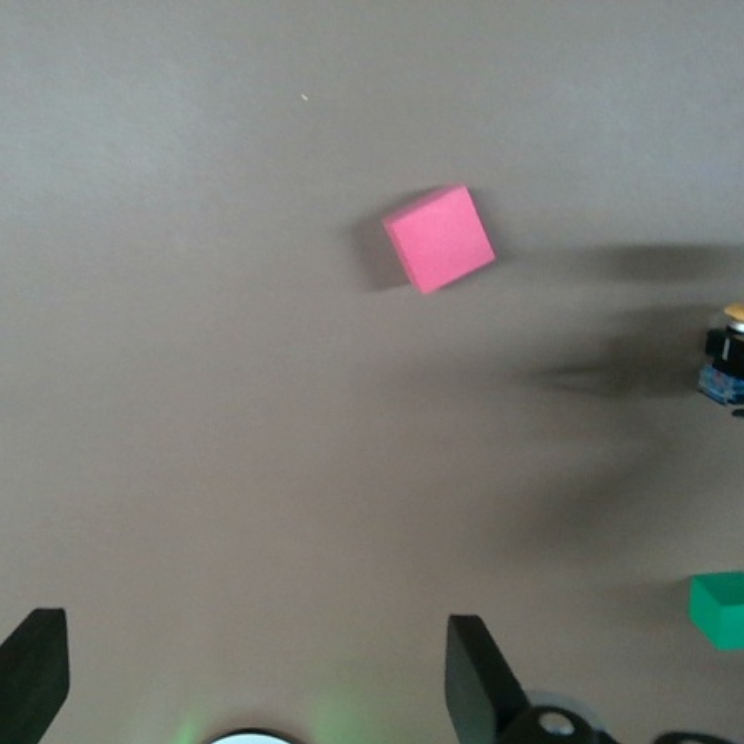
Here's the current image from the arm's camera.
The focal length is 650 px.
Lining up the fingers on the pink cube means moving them 11.3 cm to the right and 15.9 cm up.
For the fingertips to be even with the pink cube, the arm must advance 32.6 cm.
